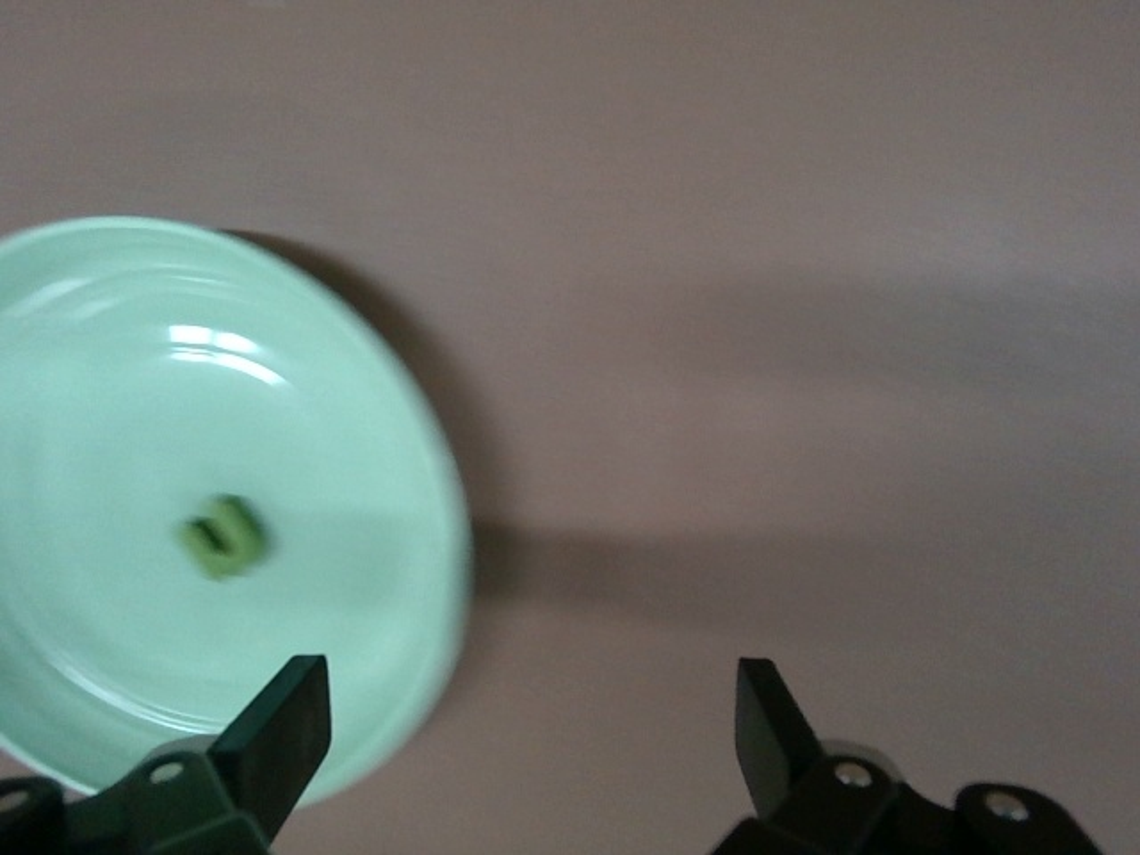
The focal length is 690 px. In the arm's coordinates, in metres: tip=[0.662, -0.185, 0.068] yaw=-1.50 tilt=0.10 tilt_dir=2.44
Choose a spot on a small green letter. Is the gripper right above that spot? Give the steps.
Small green letter: pixel (223, 537)
Going straight down, the gripper lands at: (559, 585)
Gap right in the image ≈ -0.112 m
Gap up in the image ≈ 0.020 m
Image right, in the arm's axes = (cos(yaw), sin(yaw)) = (cos(-1.50), sin(-1.50)) = (0.071, -0.997)
Image up, in the arm's axes = (-sin(yaw), cos(yaw)) = (0.997, 0.071)
Move = gap right * image right + gap up * image up = -0.112 * (0.071, -0.997) + 0.020 * (0.997, 0.071) = (0.012, 0.113) m
Target = tip + move = (0.662, -0.185) + (0.012, 0.113) = (0.674, -0.072) m
Length of the move = sqrt(0.012^2 + 0.113^2) = 0.114 m
Lined up (within 0.02 m)? 0.114 >= 0.02, so no
